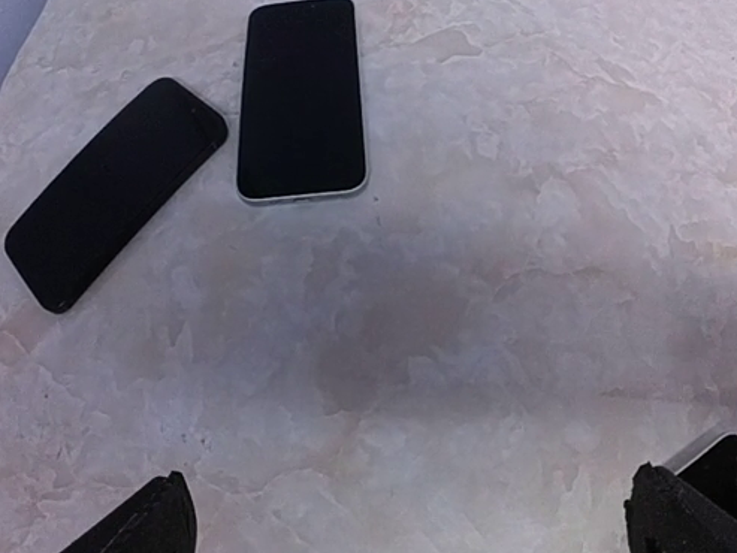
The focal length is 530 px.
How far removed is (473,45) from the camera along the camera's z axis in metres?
0.31

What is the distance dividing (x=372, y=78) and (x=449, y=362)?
6.75 inches

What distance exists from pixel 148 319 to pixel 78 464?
0.09 m

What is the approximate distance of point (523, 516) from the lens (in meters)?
0.22

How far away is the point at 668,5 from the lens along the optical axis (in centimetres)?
32.4

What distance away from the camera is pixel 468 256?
0.26m

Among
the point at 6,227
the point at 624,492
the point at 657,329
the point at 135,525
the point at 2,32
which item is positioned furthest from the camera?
the point at 2,32

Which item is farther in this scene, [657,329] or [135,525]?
[657,329]

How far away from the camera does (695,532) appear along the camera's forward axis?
2.63 inches

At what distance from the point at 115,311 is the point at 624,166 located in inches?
11.55

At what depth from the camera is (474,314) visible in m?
0.25

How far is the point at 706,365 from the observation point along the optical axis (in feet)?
0.78

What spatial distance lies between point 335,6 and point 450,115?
10.9 cm

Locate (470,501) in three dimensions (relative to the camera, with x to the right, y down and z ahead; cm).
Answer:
(4.5, 10.3, 22.3)

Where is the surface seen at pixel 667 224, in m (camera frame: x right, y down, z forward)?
(0.168, -0.028, 0.264)

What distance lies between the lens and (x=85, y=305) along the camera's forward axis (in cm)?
25.9

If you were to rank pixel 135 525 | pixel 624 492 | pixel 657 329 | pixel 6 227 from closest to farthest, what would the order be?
pixel 135 525 < pixel 624 492 < pixel 657 329 < pixel 6 227

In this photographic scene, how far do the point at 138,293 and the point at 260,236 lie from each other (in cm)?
7.2

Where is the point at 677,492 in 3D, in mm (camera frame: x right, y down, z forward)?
(53, 38, 76)

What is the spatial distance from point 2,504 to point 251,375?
0.552 ft

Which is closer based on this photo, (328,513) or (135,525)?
(135,525)

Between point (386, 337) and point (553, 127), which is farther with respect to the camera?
point (553, 127)

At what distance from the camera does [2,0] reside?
345mm
